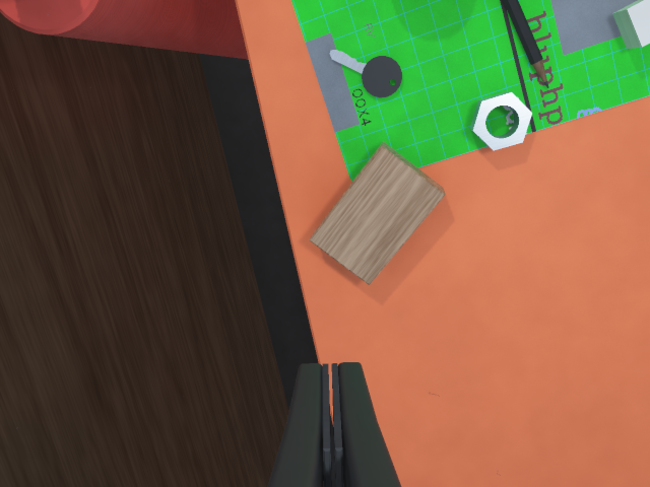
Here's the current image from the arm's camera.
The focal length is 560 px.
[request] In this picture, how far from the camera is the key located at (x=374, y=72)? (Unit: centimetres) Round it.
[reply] Approx. 37 centimetres
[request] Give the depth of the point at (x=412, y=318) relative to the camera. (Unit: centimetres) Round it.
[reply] Approx. 42 centimetres
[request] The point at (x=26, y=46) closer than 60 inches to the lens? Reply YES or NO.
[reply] YES
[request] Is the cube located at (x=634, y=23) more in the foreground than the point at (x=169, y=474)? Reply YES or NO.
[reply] YES
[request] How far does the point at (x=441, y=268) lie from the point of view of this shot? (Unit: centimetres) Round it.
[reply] Approx. 40 centimetres
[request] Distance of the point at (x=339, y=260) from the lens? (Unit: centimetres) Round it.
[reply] Approx. 38 centimetres
